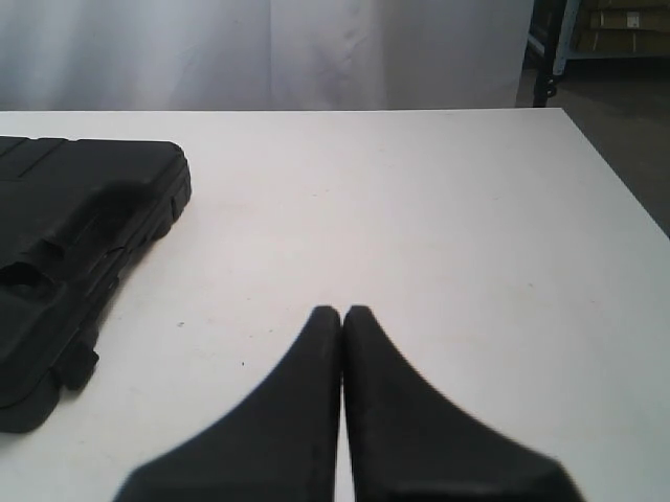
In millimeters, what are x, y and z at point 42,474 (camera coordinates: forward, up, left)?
(276, -131, 155)

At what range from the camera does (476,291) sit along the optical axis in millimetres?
386

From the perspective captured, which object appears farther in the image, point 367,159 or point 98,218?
point 367,159

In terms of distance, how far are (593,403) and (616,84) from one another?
2.695m

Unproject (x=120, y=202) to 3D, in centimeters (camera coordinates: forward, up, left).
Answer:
(41.5, 2.1, 17.0)

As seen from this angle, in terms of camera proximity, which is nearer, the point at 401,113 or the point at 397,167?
the point at 397,167

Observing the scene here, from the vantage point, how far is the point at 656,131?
2.131 metres

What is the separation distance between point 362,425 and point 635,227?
0.459m

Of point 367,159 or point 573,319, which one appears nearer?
point 573,319

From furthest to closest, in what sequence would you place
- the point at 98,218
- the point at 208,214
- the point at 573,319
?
the point at 208,214 → the point at 98,218 → the point at 573,319

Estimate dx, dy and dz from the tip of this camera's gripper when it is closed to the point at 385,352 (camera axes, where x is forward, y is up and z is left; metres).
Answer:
(-0.028, 0.011, -0.008)

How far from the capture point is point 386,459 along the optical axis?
0.189 feet

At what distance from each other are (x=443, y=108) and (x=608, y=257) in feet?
1.781

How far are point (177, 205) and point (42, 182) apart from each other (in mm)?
104

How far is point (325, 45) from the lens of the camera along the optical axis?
2.504 feet

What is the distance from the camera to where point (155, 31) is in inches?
30.99

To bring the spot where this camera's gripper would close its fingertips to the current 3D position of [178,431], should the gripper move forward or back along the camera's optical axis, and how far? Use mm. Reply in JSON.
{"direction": "forward", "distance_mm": 176}

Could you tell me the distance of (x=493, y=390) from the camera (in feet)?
1.034

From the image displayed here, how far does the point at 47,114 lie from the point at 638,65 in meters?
2.933

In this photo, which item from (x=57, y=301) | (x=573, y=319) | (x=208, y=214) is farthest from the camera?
(x=208, y=214)

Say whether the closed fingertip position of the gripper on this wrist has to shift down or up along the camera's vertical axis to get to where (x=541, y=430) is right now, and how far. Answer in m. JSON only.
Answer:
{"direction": "down", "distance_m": 0.080}

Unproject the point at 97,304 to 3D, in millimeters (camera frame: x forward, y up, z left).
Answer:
(342, -50, 155)

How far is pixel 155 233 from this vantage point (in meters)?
0.435

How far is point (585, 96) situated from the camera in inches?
96.15

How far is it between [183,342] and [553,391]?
0.237m

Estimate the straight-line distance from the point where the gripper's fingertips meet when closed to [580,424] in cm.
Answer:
23.7

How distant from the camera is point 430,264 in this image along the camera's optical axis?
0.413m
